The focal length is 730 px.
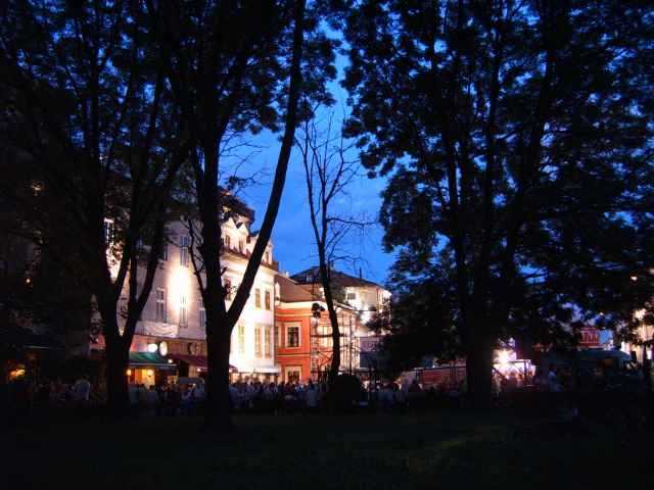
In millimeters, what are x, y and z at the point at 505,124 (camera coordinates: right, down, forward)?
(4781, -3247, 19625)

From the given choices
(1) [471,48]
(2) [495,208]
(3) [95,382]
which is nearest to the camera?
(1) [471,48]

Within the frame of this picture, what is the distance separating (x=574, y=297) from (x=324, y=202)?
10197mm

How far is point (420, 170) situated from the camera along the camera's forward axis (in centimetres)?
2106

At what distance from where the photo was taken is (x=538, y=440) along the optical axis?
11641mm

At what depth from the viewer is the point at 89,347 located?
38094 millimetres

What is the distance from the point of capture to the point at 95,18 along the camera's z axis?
17.2 meters

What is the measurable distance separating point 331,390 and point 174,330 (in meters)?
24.3

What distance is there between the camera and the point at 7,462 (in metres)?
9.72

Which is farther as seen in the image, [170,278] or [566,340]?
[170,278]

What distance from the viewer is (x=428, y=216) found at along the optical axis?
71.0ft

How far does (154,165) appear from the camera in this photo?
1948cm

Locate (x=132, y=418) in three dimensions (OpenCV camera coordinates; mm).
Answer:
(-5506, 4899, 20703)

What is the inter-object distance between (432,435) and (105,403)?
11.9 metres

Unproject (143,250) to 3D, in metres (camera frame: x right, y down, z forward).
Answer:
(-5.62, 0.17, 22.42)

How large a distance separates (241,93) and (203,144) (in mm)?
2444

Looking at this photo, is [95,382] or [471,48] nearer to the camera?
[471,48]

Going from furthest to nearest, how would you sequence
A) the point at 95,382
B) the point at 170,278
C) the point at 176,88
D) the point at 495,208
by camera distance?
the point at 170,278 → the point at 95,382 → the point at 495,208 → the point at 176,88

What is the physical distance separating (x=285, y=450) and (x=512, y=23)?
465 inches

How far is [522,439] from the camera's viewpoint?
11.9 m

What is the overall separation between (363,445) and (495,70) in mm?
10502

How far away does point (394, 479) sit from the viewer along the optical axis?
785cm

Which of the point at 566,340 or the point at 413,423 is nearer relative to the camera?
the point at 413,423
